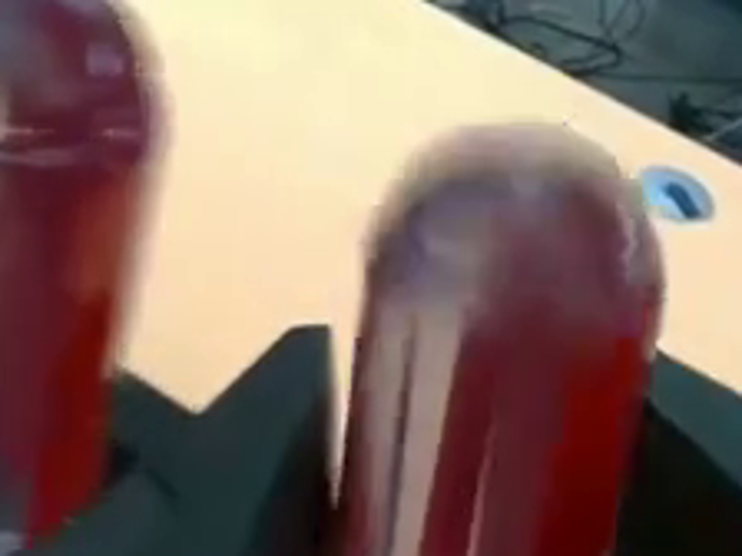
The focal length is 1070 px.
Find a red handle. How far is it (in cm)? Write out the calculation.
Pixel: (501, 421)
Opposite edges: (346, 442), (625, 477)
Apparent span = √((625 - 346)² + (477 - 442)²) = 281 px
Physical span ≈ 2.3 cm
Depth = focal length · physical span / apparent span = 1070 · 2.3 / 281 = 8.8 cm
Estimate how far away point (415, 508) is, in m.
0.087
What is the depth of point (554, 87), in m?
1.095
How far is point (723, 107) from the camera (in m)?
2.066
